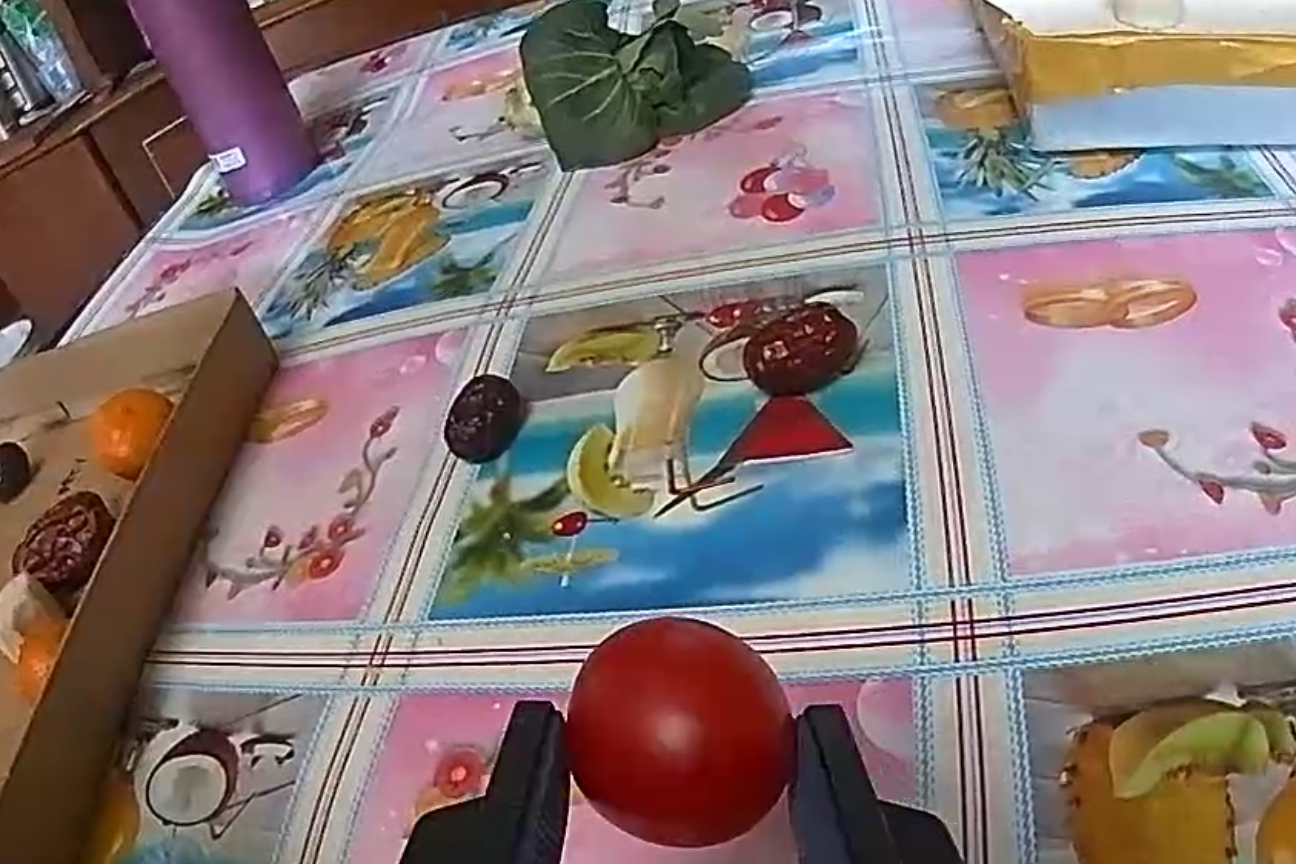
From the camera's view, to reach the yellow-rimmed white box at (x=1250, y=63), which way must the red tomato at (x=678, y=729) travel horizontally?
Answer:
Right.
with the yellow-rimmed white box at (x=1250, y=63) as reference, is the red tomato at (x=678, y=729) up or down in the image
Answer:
Down.
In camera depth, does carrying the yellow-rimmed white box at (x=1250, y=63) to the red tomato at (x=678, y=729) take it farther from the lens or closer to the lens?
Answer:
Closer.
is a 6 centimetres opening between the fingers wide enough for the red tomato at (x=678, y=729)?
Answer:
Yep.
